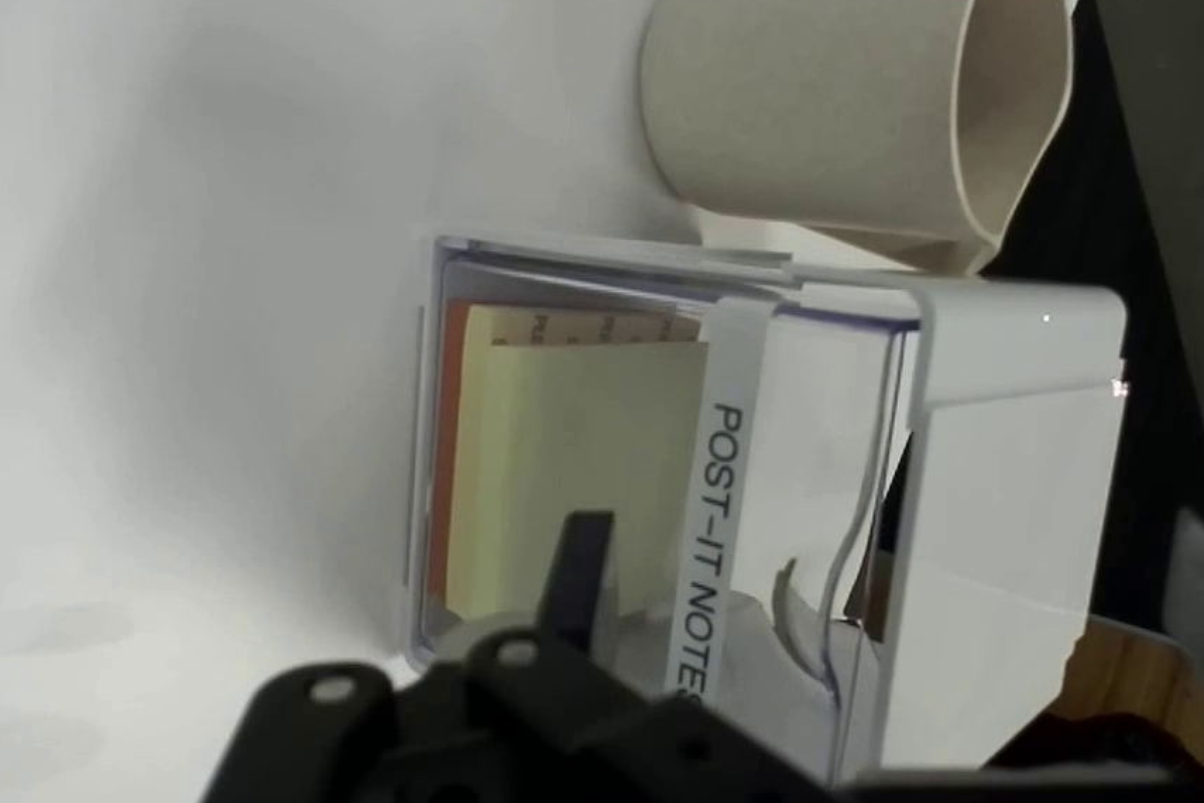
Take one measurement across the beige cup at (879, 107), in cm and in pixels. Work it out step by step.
True size ≈ 12.4 cm
Edges: (642, 124), (1069, 95)
Size in the image = √((1069 − 642)² + (124 − 95)²) = 428 px
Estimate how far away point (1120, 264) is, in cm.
307.5
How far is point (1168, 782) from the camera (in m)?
0.098
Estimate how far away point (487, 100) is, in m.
0.263
